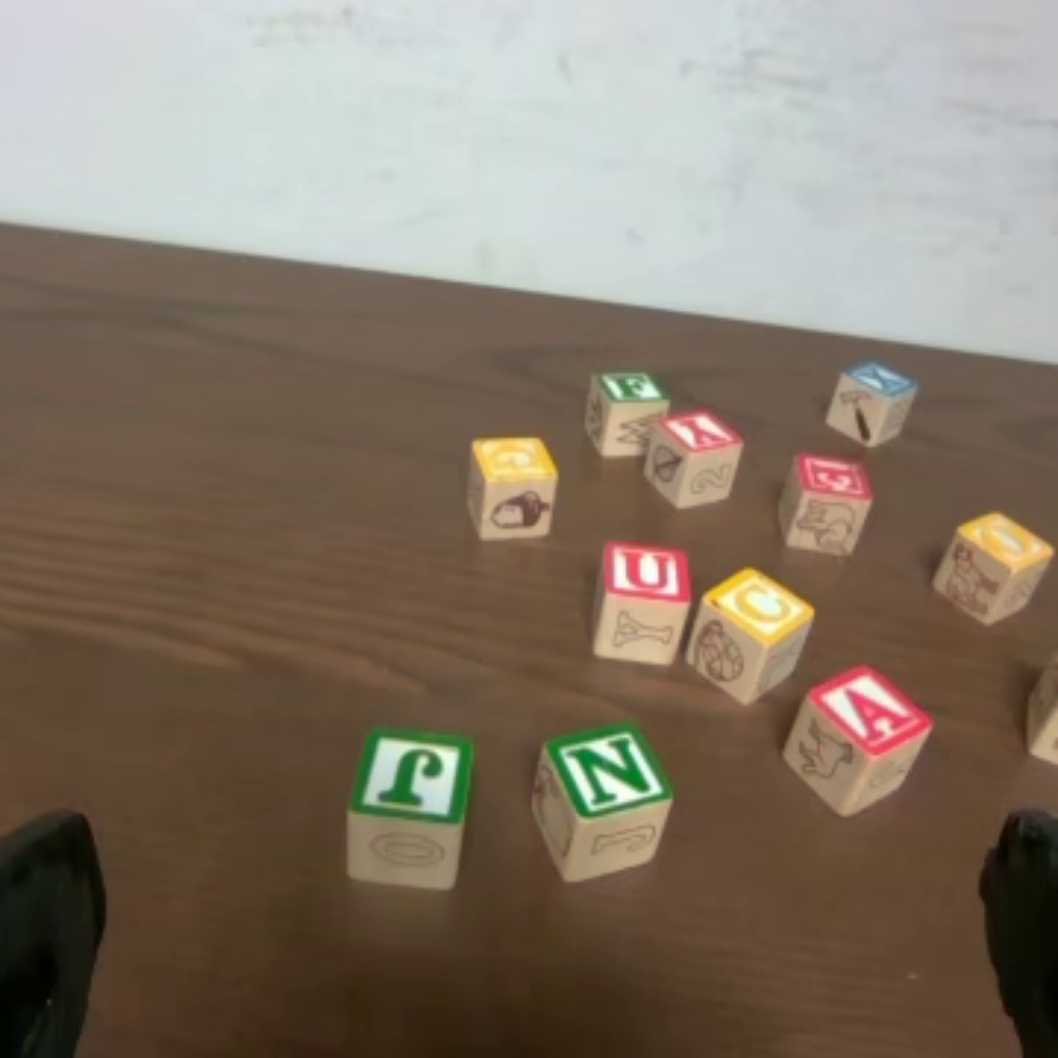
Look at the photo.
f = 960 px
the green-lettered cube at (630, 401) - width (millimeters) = 37
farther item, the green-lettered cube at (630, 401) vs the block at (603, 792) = green-lettered cube
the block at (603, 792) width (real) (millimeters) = 41
